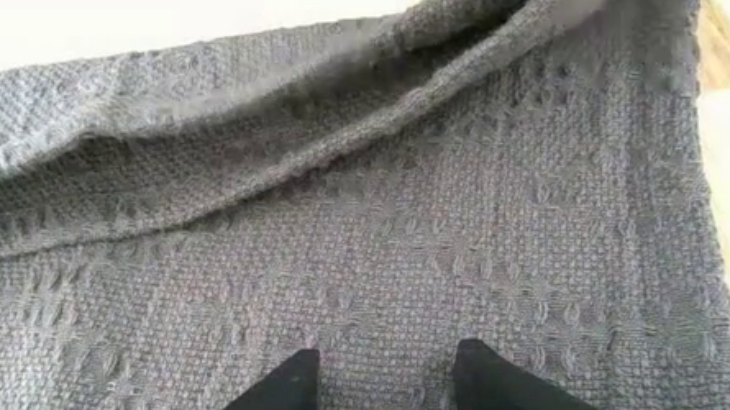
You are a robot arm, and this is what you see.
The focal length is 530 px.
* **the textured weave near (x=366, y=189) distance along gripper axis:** 0.035 m
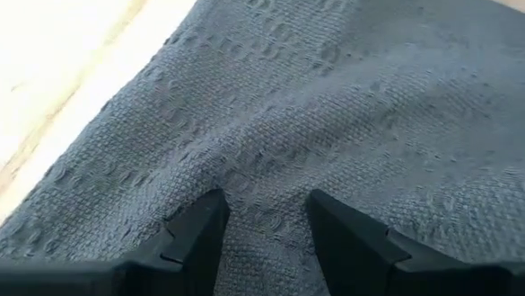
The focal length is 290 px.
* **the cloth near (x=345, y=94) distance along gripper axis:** 0.031 m
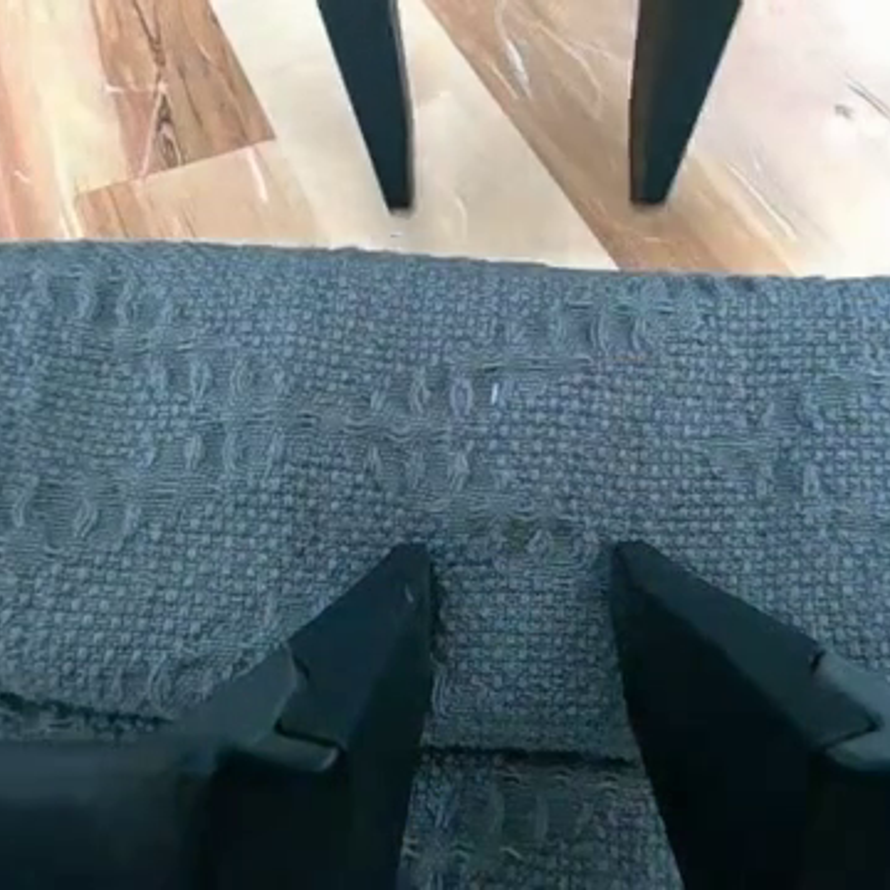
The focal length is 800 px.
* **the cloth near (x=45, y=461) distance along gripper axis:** 0.011 m
